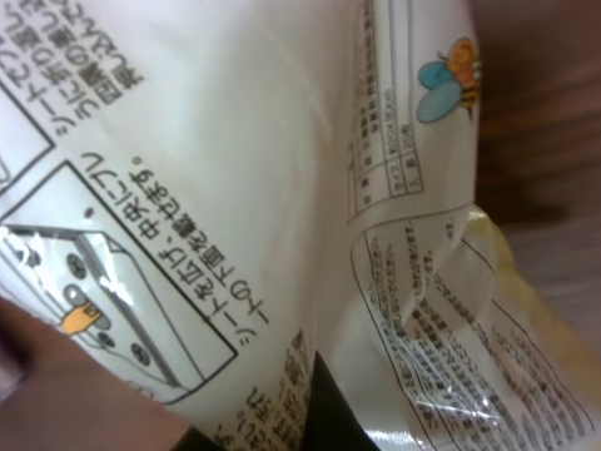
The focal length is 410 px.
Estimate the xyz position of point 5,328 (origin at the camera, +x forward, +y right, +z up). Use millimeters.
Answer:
(293, -223, -78)

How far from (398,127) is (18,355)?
1.061 feet

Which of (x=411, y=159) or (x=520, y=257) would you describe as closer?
(x=411, y=159)

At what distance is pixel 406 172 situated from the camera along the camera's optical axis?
0.13 meters

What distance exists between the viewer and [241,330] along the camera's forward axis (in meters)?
0.06

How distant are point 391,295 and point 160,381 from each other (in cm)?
8.4

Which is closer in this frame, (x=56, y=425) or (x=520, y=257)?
(x=520, y=257)

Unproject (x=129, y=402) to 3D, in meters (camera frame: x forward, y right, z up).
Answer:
(0.294, -0.127, -0.132)

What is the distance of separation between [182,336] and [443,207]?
0.338 ft

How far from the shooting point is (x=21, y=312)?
28.4 centimetres

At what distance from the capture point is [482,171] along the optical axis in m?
0.15

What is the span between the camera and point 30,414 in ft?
1.15

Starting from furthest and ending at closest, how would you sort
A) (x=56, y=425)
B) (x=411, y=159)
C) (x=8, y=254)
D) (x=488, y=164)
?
(x=56, y=425) → (x=488, y=164) → (x=411, y=159) → (x=8, y=254)

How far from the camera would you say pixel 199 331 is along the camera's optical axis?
0.197 ft

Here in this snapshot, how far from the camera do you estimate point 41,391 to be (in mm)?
327

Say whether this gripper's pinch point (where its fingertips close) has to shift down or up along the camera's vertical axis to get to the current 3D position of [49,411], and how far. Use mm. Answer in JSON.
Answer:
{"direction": "down", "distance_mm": 128}

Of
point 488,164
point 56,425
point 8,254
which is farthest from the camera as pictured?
point 56,425

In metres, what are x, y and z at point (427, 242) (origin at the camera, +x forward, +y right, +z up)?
(0.134, 0.041, -0.005)

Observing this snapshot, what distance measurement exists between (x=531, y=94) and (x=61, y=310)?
0.15 meters

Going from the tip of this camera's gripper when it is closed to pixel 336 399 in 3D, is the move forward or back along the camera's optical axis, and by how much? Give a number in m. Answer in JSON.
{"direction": "back", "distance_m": 0.025}

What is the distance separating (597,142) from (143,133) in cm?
14.9

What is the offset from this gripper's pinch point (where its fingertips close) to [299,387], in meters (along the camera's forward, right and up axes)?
(-0.026, 0.006, 0.007)

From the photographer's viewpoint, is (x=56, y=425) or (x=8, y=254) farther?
(x=56, y=425)

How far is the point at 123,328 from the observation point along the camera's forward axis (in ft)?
0.19

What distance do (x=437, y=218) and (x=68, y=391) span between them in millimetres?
322

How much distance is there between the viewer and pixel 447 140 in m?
0.13

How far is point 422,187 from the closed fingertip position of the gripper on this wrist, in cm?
7.4
